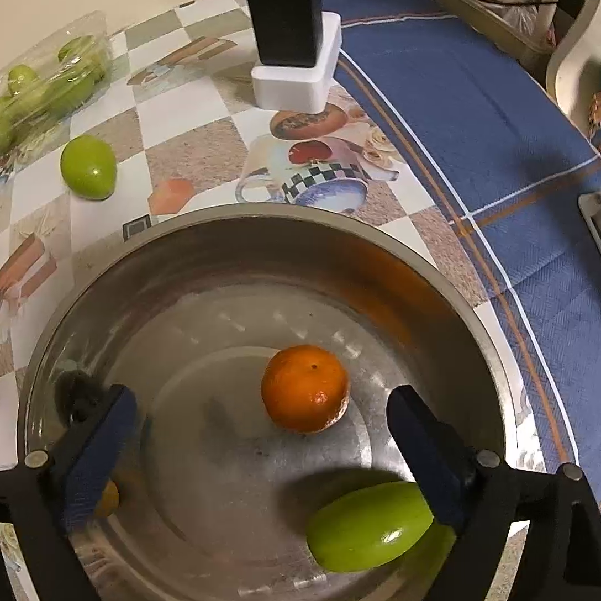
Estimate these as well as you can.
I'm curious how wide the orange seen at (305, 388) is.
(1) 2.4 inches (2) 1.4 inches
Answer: (2) 1.4 inches
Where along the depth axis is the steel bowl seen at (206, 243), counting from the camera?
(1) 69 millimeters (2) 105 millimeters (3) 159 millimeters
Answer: (3) 159 millimeters
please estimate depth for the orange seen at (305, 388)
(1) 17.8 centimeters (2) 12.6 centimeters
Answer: (2) 12.6 centimeters
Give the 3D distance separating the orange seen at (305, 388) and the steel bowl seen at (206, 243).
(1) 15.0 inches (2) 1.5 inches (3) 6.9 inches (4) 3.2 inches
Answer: (4) 3.2 inches
